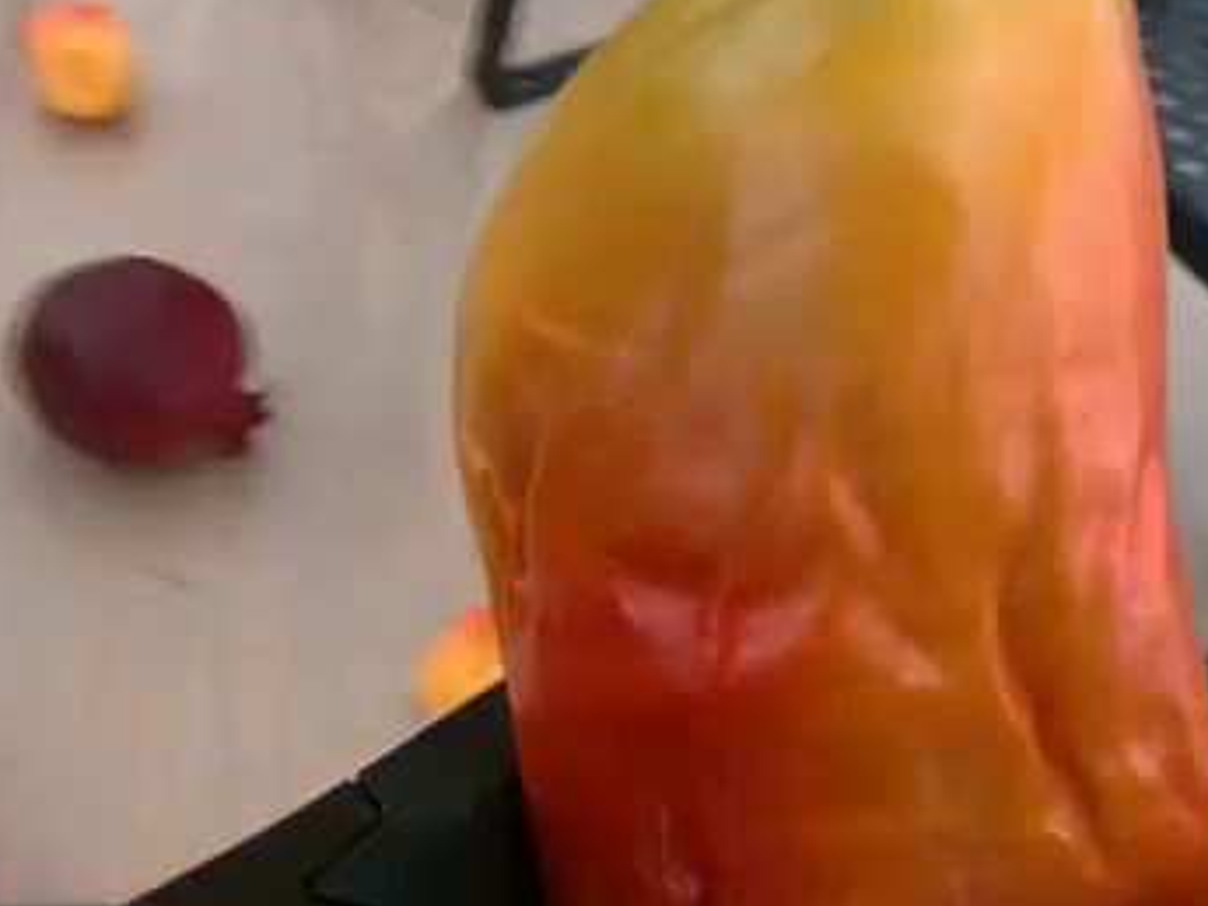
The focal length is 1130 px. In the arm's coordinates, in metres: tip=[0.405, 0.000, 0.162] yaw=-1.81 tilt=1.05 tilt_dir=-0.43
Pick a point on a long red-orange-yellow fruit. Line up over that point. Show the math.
Long red-orange-yellow fruit: pixel (835, 519)
Going straight down, the gripper lands at: (857, 682)
Error right in the image ≈ -0.019 m
Error up in the image ≈ -0.013 m, after correcting for the viewing angle (in raw pixels, the point is above the landing spot)
Image right, in the arm's axes = (cos(yaw), sin(yaw)) = (cos(-1.81), sin(-1.81)) = (-0.237, -0.972)
Image up, in the arm's axes = (-sin(yaw), cos(yaw)) = (0.972, -0.237)
Move = error right * image right + error up * image up = -0.019 * (-0.237, -0.972) + (-0.013) * (0.972, -0.237) = (-0.008, 0.022) m
Goal = tip + move = (0.405, 0.000) + (-0.008, 0.022) = (0.397, 0.022) m
Length of the move = sqrt((-0.008)^2 + 0.022^2) = 0.023 m
Lined up already (within 0.02 m)? 0.023 >= 0.02, so no
